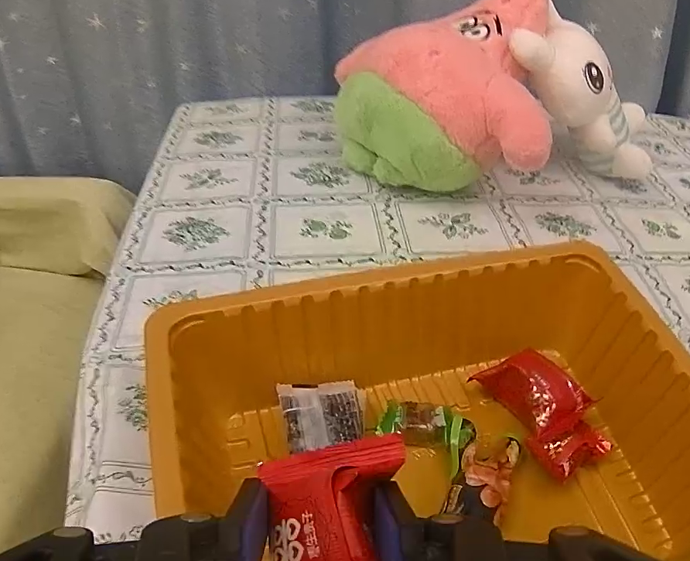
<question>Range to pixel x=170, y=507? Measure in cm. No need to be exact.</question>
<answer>20</answer>
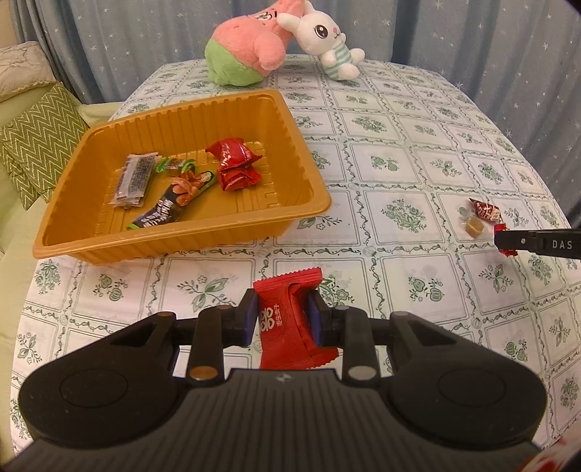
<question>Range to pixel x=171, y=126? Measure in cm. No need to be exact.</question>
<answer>31</answer>
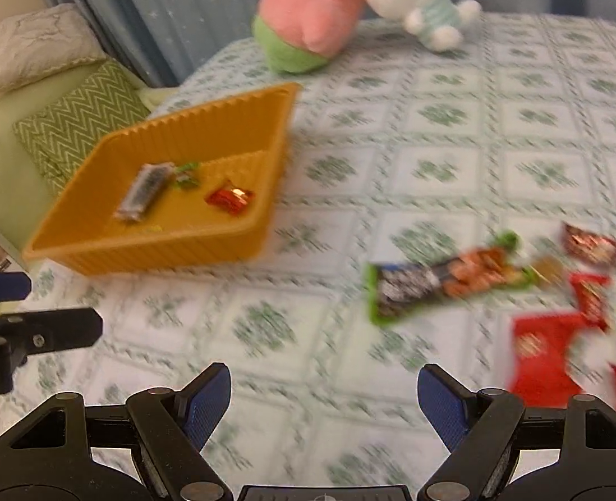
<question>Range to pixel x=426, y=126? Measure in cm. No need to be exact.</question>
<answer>40</answer>
